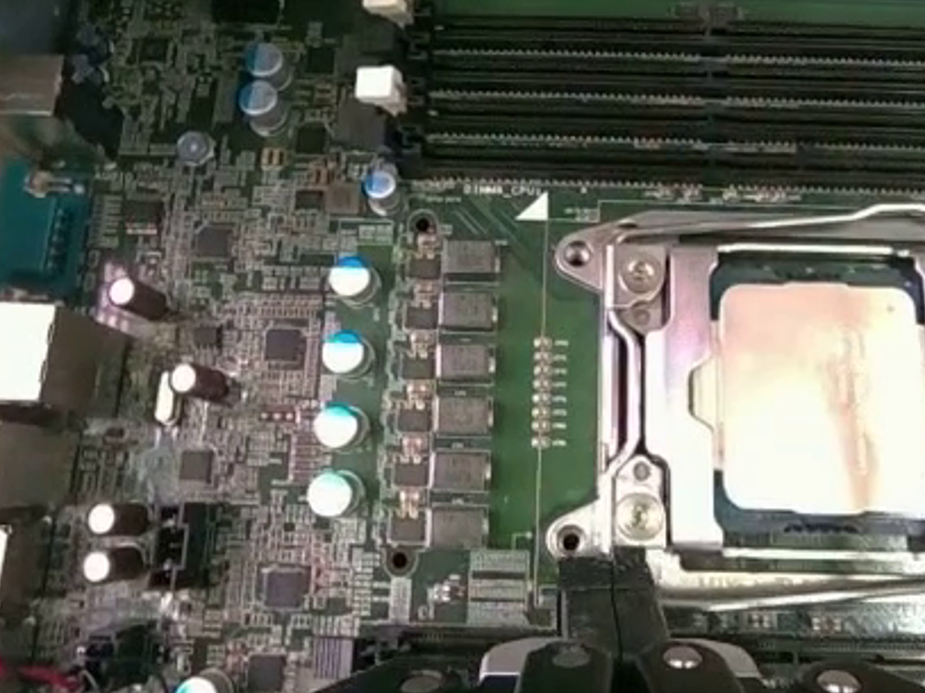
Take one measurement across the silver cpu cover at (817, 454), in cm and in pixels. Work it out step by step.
Actual span ≈ 7.4 cm
Opposite edges: (813, 215), (820, 599)
Apparent span = sqrt((820 - 813)^2 + (599 - 215)^2) = 384 px
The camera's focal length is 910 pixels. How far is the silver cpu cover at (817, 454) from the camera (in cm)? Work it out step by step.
Depth = focal length * actual span / apparent span = 910 * 7.4 / 384 = 17.5 cm
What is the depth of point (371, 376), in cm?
17.8
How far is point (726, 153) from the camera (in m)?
0.19
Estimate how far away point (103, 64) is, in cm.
19.7
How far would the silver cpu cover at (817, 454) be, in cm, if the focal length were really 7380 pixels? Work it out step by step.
Depth = focal length * actual span / apparent span = 7380 * 7.4 / 384 = 142.2 cm
